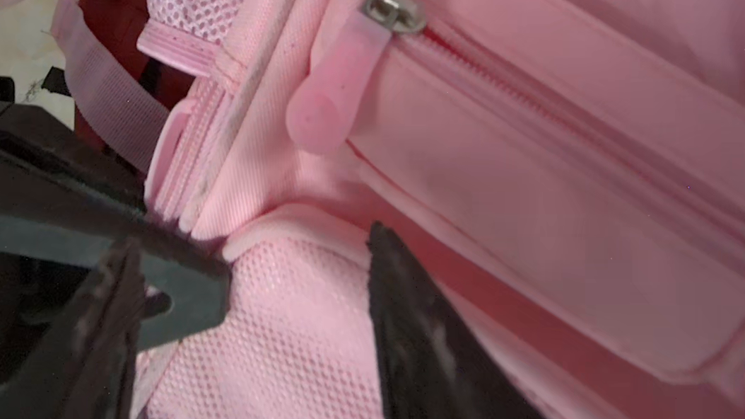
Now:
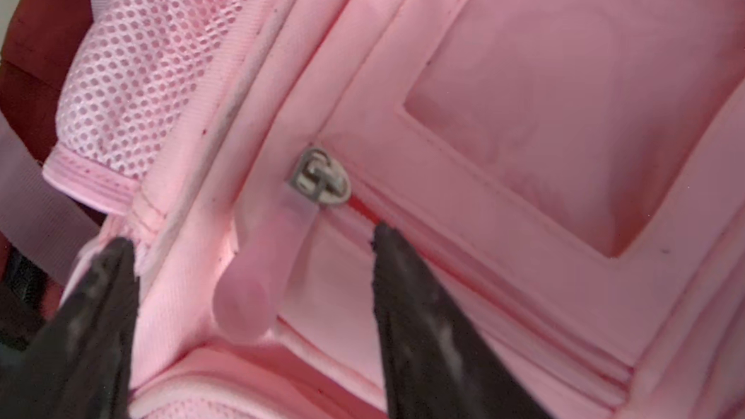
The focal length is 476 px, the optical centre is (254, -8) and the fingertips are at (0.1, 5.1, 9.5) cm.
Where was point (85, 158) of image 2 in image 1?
[172, 27]
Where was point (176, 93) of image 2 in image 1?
out of view
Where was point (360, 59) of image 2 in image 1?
out of view
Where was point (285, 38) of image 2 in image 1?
out of view
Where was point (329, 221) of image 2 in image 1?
[403, 50]
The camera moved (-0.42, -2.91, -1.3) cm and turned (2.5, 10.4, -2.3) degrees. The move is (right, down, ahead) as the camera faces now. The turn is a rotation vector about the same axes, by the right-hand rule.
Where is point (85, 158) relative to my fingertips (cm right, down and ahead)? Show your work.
Match in image 1: (172, 27)
Lens distortion: small, but non-square pixels can throw off triangulation
Depth ~ 14.6 cm
Right of the camera ~ -5.2 cm
Down from the camera ~ 4.7 cm
Offset = (right, down, depth) - fingertips = (-5.2, 4.7, 14.6) - (0.1, 5.1, 9.5) = (-5.3, -0.4, 5.1) cm
Between the fingers? no
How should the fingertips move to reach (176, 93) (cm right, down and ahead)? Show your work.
Match in image 1: out of view, so can't triangulate
Depth ~ 14.8 cm
Right of the camera ~ -2.4 cm
Down from the camera ~ 2.9 cm
Offset = (right, down, depth) - fingertips = (-2.4, 2.9, 14.8) - (0.1, 5.1, 9.5) = (-2.5, -2.2, 5.3) cm
Between the fingers? no
